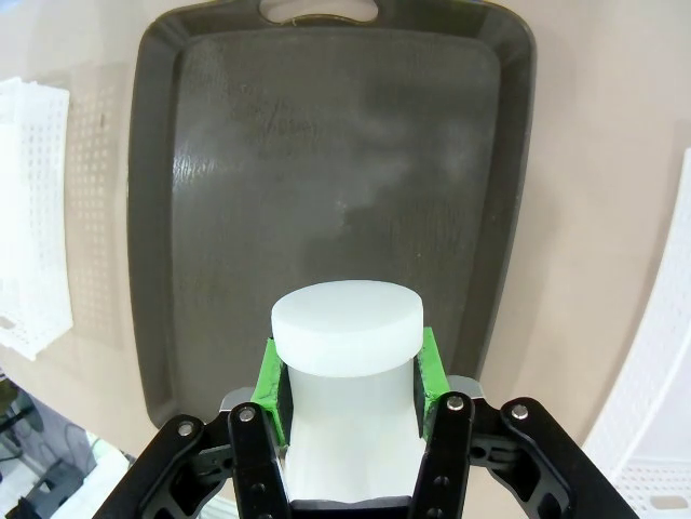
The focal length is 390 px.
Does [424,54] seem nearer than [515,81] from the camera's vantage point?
No

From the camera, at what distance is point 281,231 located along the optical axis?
0.284 meters

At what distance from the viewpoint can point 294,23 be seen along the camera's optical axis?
239 mm

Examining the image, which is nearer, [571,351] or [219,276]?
[571,351]

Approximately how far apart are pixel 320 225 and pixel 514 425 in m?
0.209

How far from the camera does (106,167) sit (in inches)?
12.25

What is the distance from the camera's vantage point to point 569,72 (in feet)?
0.685

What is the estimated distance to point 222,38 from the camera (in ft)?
0.836

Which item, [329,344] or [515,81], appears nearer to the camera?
[329,344]

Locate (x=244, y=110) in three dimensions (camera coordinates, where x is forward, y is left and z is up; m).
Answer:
(0.266, 0.076, 0.118)

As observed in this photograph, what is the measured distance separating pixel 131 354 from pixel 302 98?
306 mm

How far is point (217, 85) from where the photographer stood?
26.6cm

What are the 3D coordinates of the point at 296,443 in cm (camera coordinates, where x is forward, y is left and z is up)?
(12.7, 1.8, -6.1)

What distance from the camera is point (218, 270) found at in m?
0.306

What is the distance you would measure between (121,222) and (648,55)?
0.458 metres

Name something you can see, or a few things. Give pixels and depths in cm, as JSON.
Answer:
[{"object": "tray", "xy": [324, 163], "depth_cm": 26.3}]

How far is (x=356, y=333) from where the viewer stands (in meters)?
0.110

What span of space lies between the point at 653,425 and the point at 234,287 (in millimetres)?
390
